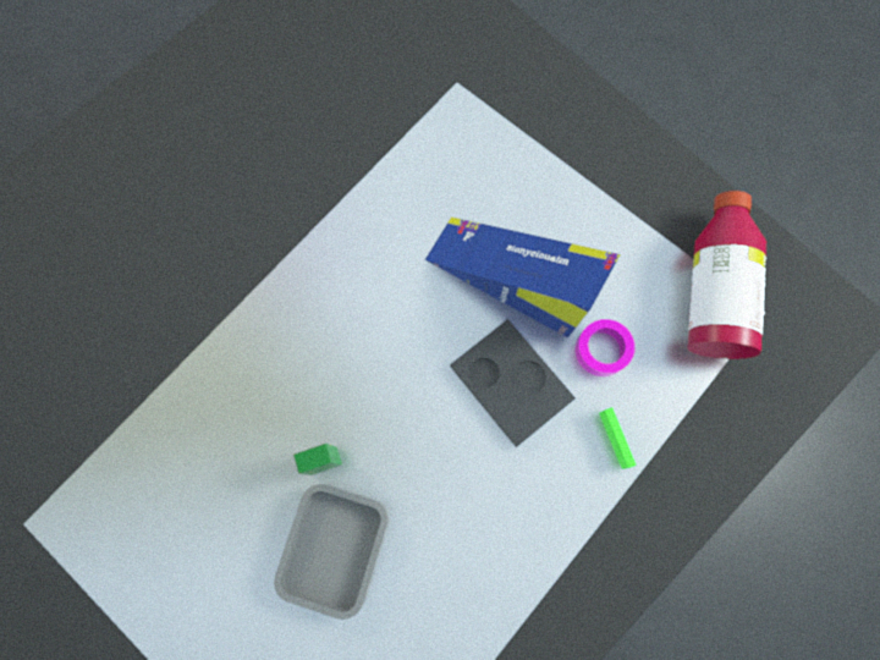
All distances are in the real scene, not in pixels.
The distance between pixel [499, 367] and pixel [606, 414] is 99 mm.
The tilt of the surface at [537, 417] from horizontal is 0°.
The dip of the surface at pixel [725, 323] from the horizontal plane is 21°.
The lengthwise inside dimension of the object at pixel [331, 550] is 83 mm.
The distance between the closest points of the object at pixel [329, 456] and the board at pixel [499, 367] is 121 mm.
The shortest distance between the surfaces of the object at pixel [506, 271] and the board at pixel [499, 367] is 14 mm.
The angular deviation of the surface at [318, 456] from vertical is 90°.
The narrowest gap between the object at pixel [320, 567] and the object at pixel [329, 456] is 10 mm.
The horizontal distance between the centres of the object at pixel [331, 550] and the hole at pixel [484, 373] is 193 mm.
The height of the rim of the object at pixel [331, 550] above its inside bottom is 13 mm.
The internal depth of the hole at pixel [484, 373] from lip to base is 6 mm.
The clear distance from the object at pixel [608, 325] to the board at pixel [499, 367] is 25 mm.
